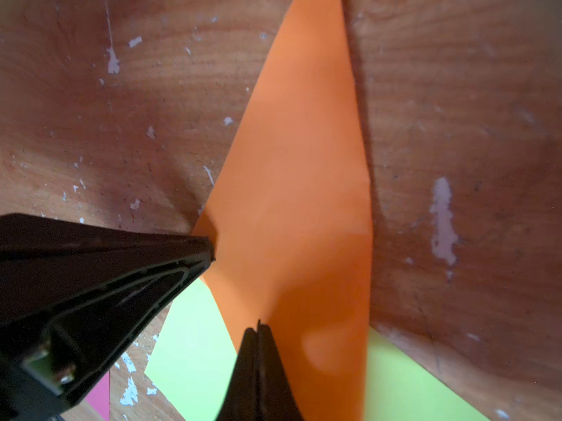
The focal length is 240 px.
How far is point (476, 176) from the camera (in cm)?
7.5
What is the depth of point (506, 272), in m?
0.076
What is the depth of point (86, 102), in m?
0.153
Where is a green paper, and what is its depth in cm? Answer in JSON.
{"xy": [190, 364], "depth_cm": 15.4}
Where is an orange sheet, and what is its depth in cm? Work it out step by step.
Pixel: (286, 220)
Endpoints: (203, 210), (370, 210)
Size in the image = 370 - 203 = 167 px
True size ≈ 7.9 cm
Depth = focal length × true size / size in the image = 240 × 7.9 / 167 = 11.4 cm
